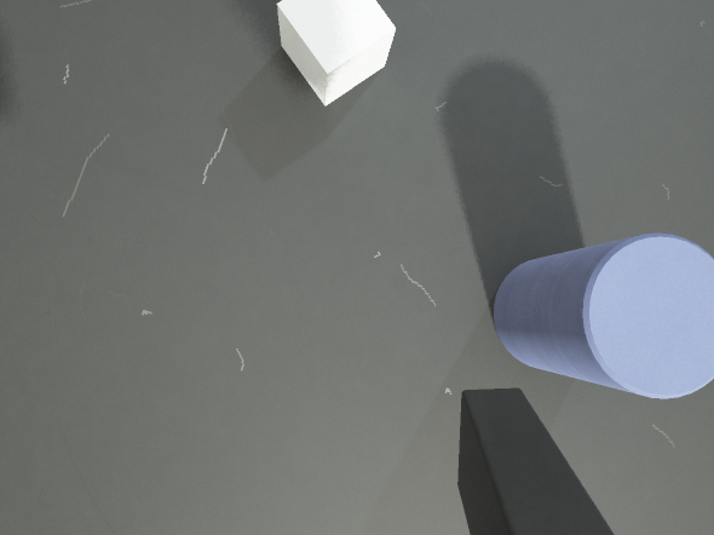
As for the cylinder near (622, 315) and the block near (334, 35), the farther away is the block.
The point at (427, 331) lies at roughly 18.2 centimeters from the camera.
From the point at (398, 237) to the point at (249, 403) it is 7.4 centimeters.
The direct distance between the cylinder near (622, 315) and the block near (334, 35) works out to 11.1 centimeters.
